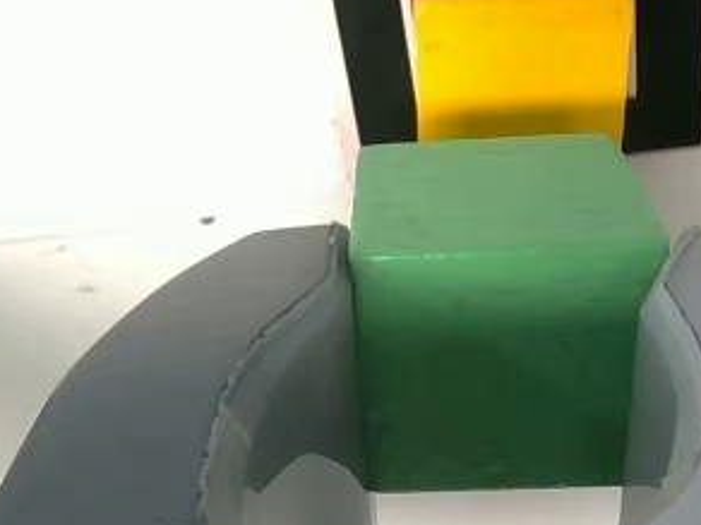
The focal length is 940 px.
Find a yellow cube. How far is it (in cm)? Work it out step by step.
Pixel: (524, 22)
Edges: (416, 39), (632, 39)
Span in the image = 632 - 416 = 216 px
Physical span ≈ 3.9 cm
Depth = focal length · physical span / span in the image = 940 · 3.9 / 216 = 17.0 cm
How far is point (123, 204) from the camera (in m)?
0.296
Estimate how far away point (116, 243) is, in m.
0.305
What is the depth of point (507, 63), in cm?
17.2
